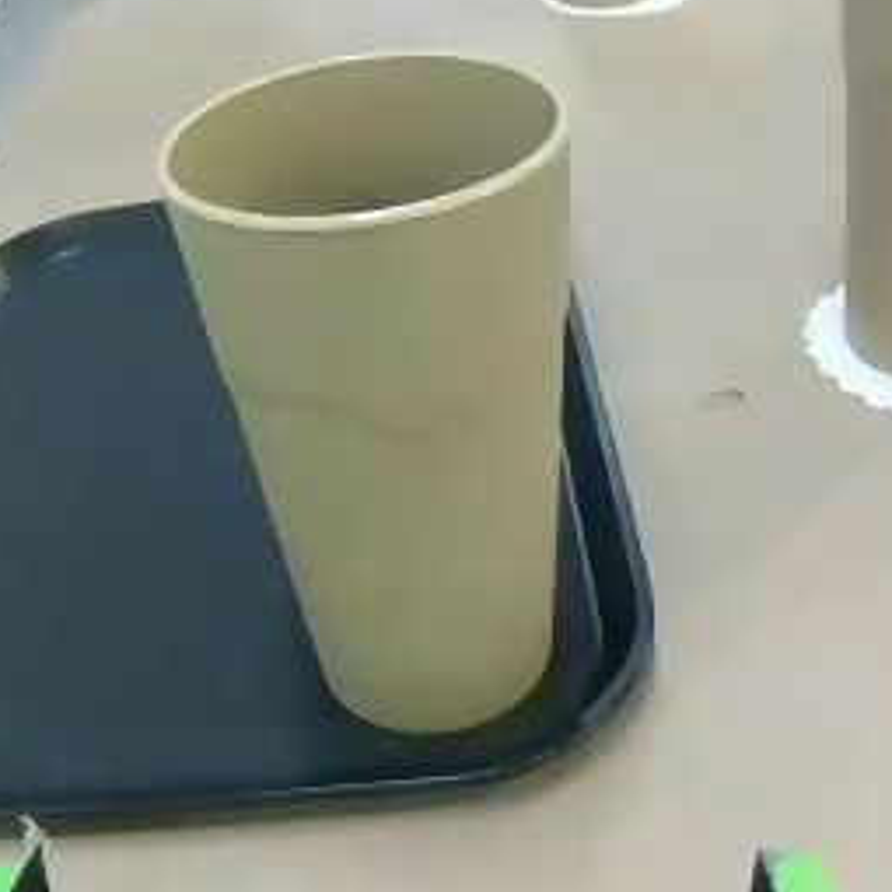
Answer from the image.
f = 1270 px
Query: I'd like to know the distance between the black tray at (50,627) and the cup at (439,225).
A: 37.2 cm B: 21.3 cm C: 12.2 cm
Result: B
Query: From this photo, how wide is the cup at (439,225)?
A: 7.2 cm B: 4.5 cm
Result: A
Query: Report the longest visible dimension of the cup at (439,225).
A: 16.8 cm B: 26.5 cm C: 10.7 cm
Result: A
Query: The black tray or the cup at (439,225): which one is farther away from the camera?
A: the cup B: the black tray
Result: B
